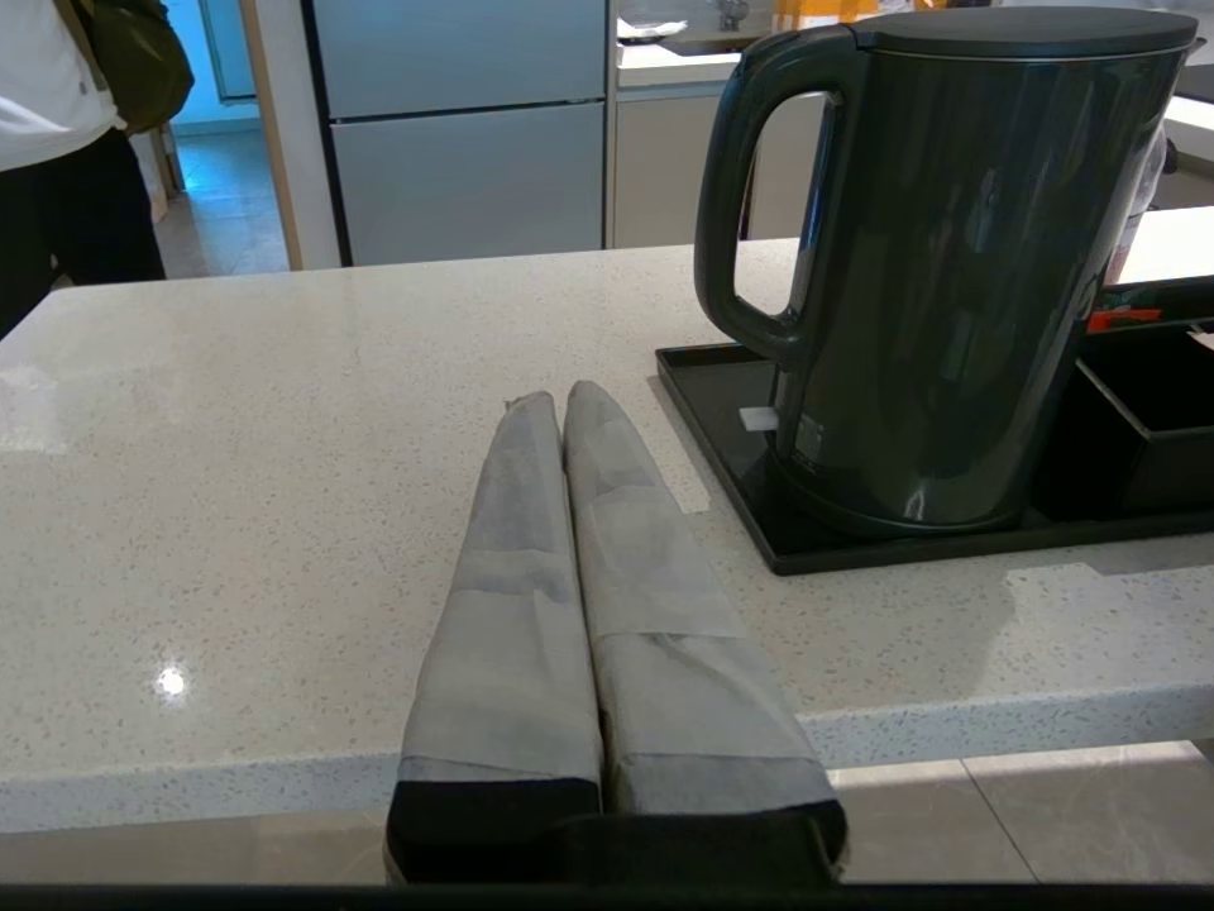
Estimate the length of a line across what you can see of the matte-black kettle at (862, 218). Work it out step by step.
Physical span ≈ 18.6 cm
Edge pixels: (707, 162), (1092, 301)
Apparent span = √((1092 - 707)² + (301 - 162)²) = 409 px
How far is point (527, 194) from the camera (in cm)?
207.4
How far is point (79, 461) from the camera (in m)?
0.559
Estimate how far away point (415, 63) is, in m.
1.887
